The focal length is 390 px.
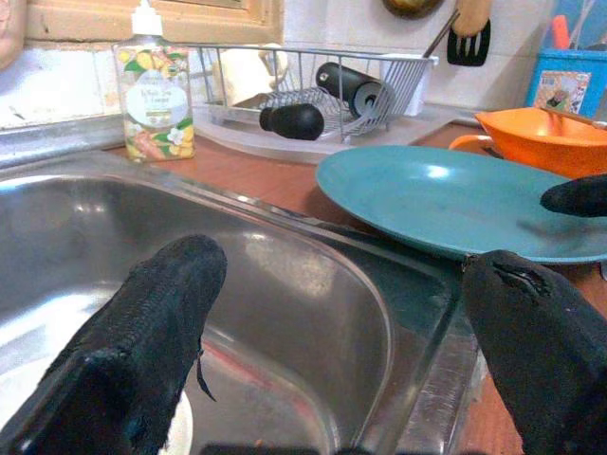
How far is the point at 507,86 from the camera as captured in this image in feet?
2.38

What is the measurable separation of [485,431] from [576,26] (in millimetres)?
671

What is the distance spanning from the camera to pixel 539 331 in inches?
2.77

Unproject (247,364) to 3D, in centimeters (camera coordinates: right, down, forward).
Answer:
(-5.6, 12.5, 35.4)

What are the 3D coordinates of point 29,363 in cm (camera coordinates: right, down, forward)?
(-25.0, 12.1, 34.4)

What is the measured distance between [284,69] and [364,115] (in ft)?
0.45

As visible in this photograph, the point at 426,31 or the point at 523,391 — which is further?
the point at 426,31

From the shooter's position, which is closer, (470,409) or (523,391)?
(523,391)

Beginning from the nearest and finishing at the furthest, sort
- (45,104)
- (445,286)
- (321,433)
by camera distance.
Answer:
(445,286), (321,433), (45,104)

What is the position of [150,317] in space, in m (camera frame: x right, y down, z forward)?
(-0.027, 0.015, 0.066)

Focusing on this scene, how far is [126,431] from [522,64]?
84.0 centimetres

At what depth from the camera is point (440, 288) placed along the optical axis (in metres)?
0.23

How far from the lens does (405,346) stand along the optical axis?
0.623 ft

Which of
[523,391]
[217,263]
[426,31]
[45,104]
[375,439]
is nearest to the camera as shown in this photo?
[523,391]

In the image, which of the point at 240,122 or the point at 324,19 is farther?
the point at 324,19

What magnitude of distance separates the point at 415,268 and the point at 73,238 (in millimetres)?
331

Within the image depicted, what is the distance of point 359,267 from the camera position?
25.3 centimetres

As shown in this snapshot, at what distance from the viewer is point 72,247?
0.38 m

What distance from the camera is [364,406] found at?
167 mm

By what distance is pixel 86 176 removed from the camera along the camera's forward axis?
0.37m

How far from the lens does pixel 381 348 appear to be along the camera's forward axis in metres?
0.20

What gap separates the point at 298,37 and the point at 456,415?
0.80 meters

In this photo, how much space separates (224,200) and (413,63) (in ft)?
1.39
